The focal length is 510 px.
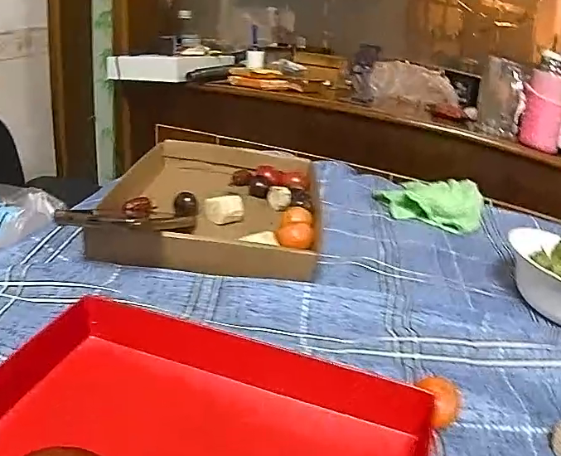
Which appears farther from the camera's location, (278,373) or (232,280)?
(232,280)

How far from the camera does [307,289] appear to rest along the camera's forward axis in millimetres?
407

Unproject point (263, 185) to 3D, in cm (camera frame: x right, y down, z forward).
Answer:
(-1.9, -5.1, 61.2)

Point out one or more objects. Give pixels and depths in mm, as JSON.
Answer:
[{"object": "cardboard box", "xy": [200, 244], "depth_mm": 410}, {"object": "red tray", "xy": [200, 389], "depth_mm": 292}]

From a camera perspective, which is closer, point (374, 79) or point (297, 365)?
point (297, 365)

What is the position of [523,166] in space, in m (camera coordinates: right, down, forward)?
(0.444, -0.133, 0.861)

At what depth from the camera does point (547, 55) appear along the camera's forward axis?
80.7 centimetres

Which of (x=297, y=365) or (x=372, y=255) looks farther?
(x=372, y=255)

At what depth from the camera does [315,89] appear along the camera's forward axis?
1.057 m

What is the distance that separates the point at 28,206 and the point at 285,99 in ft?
1.788

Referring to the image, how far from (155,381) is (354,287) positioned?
209 millimetres

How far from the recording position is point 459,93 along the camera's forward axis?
1105 mm

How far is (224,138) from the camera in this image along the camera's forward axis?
43.38 inches

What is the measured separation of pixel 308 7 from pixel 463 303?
0.926 m

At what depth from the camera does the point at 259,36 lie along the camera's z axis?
3.791ft

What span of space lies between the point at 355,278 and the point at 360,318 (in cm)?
6.9

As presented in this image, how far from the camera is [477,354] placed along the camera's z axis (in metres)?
0.364

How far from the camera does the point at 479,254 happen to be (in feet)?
1.862
